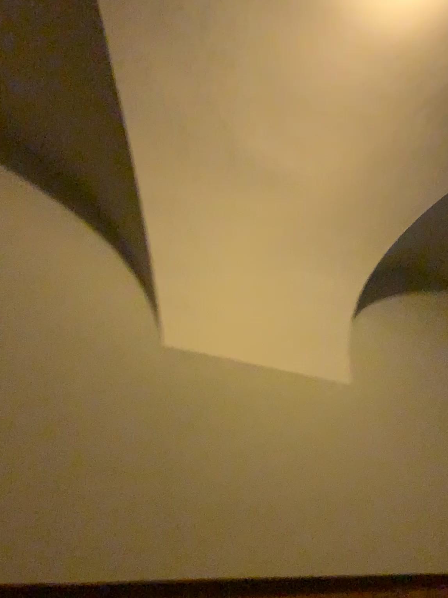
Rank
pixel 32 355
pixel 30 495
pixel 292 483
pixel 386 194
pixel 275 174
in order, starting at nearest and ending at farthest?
1. pixel 30 495
2. pixel 32 355
3. pixel 292 483
4. pixel 275 174
5. pixel 386 194

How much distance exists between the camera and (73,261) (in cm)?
310

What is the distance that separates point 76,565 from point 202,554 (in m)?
0.55

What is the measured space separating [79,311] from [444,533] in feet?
7.80

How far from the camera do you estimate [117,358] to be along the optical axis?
114 inches

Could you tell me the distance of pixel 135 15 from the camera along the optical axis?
294 cm

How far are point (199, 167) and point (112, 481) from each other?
1.70 metres

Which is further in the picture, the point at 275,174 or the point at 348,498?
the point at 275,174

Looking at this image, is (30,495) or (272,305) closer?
(30,495)

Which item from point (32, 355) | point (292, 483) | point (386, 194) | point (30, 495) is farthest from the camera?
point (386, 194)

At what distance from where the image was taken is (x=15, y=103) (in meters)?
3.19

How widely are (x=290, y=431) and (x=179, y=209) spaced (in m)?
1.31

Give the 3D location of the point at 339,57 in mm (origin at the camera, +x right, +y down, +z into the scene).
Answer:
(620, -1294, 3379)

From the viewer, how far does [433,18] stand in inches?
131

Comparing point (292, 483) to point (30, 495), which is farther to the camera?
point (292, 483)

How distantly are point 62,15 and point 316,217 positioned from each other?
177 centimetres

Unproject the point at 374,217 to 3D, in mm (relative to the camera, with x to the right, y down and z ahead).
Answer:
(972, -522, 4032)

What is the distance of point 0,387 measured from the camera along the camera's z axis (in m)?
2.50

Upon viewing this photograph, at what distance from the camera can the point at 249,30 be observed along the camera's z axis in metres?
3.16

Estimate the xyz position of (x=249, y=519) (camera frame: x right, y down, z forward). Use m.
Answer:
(0.11, 0.99, 2.80)

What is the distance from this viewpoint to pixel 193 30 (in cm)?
307

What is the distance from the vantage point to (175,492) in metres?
2.67

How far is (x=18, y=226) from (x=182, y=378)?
107cm
